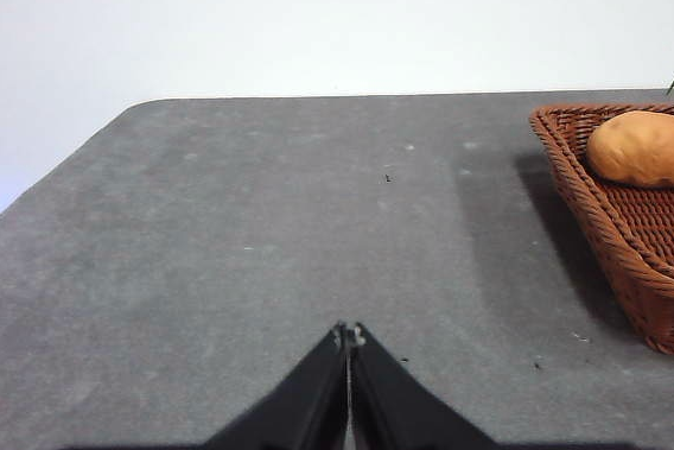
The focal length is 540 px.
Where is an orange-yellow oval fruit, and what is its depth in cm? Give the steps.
Pixel: (646, 149)
Endpoints: (647, 187), (655, 113)
Apparent size = √((655 − 647)² + (187 − 113)²) = 74 px
True size ≈ 6.0 cm
Distance from the camera = focal length × true size / apparent size = 540 × 6.0 / 74 = 43.8 cm
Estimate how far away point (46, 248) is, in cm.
41.8
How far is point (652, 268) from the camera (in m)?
0.27
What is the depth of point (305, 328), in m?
0.33
